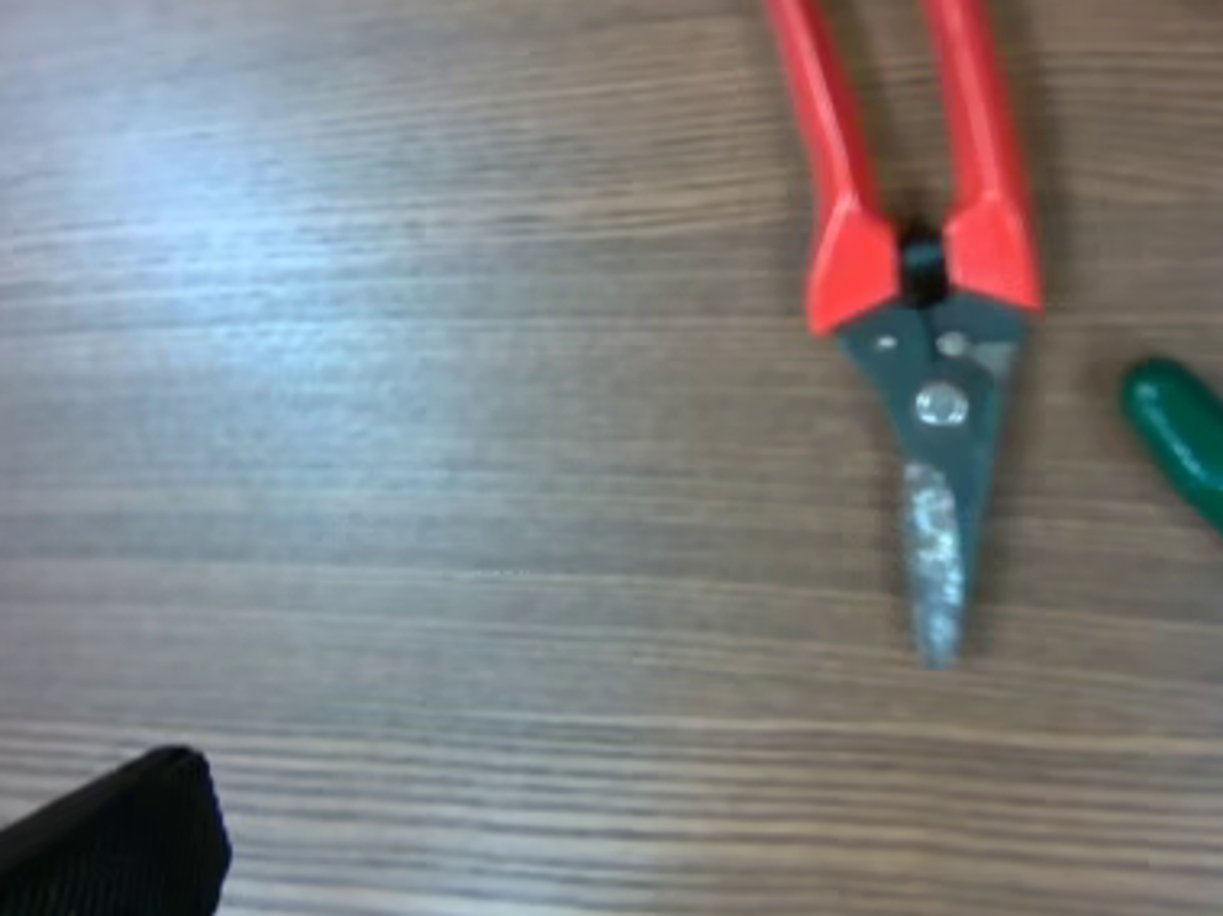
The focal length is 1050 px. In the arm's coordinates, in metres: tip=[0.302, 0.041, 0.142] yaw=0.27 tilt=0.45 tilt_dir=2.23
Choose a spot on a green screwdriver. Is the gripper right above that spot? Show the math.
Green screwdriver: pixel (1205, 446)
Going straight down, the gripper lands at: (850, 564)
Offset right in the picture ≈ 0.074 m
Offset up in the picture ≈ 0.029 m
Picture right, in the arm's axes = (cos(yaw), sin(yaw)) = (cos(0.27), sin(0.27)) = (0.964, 0.267)
Picture up, in the arm's axes = (-sin(yaw), cos(yaw)) = (-0.267, 0.964)
Move = offset right × picture right + offset up × picture up = 0.074 × (0.964, 0.267) + 0.029 × (-0.267, 0.964) = (0.064, 0.048) m
Target = tip + move = (0.302, 0.041) + (0.064, 0.048) = (0.366, 0.089) m
Length of the move = √(0.064² + 0.048²) = 0.080 m
Lined up (within 0.02 m)? 0.080 ≥ 0.02, so no
